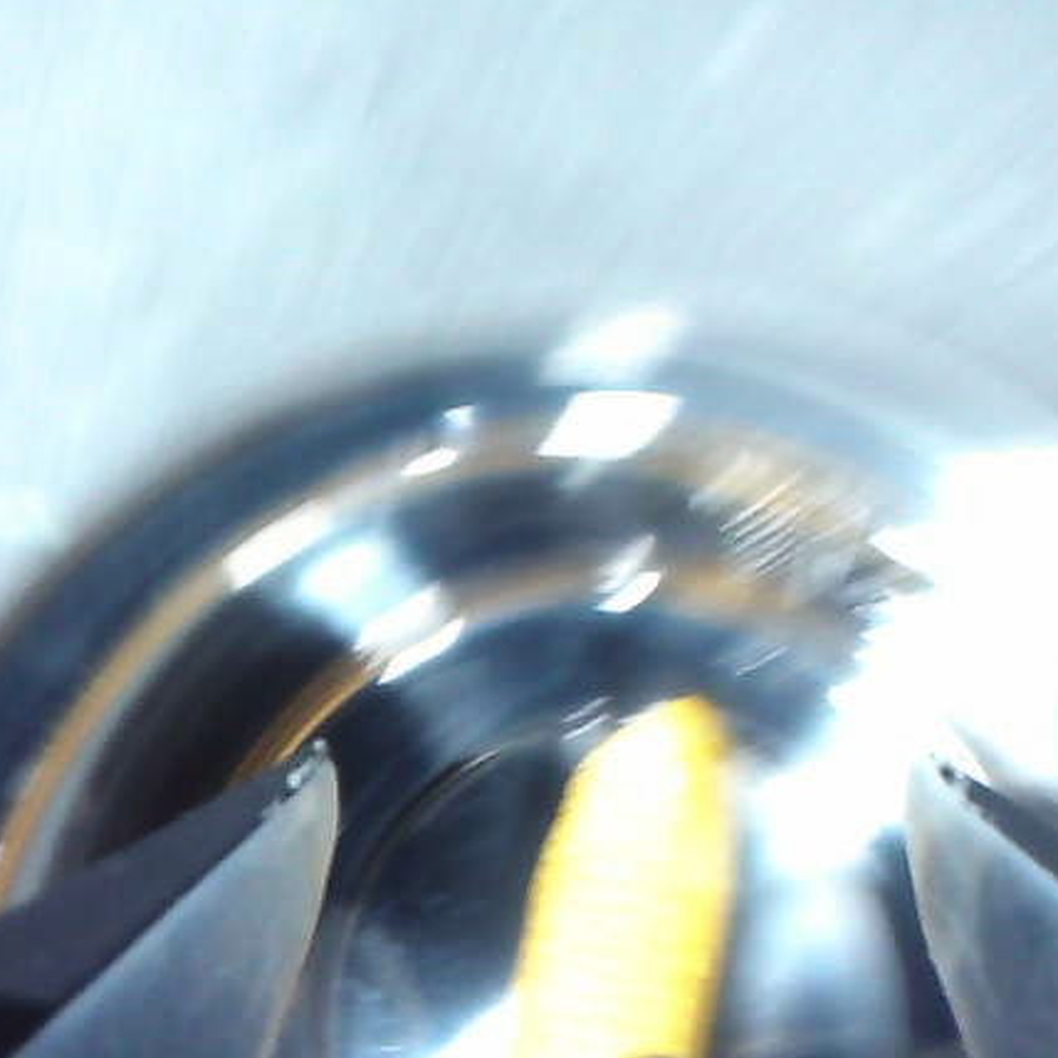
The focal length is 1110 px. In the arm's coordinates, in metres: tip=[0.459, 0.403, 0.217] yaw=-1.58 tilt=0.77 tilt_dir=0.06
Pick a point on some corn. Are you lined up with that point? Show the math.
Corn: at (631, 920)
Going straight down, the gripper lands at: (675, 931)
Gap right in the picture ≈ -0.009 m
Gap up in the picture ≈ 0.002 m
Picture right, in the arm's axes = (cos(yaw), sin(yaw)) = (cos(-1.58), sin(-1.58)) = (-0.009, -1.000)
Picture up, in the arm's axes = (-sin(yaw), cos(yaw)) = (1.000, -0.009)
Move = gap right × picture right + gap up × picture up = -0.009 × (-0.009, -1.000) + 0.002 × (1.000, -0.009) = (0.002, 0.009) m
Target = tip + move = (0.459, 0.403) + (0.002, 0.009) = (0.461, 0.412) m
Length of the move = √(0.002² + 0.009²) = 0.009 m
Lined up (within 0.02 m)? 0.009 < 0.02, so yes
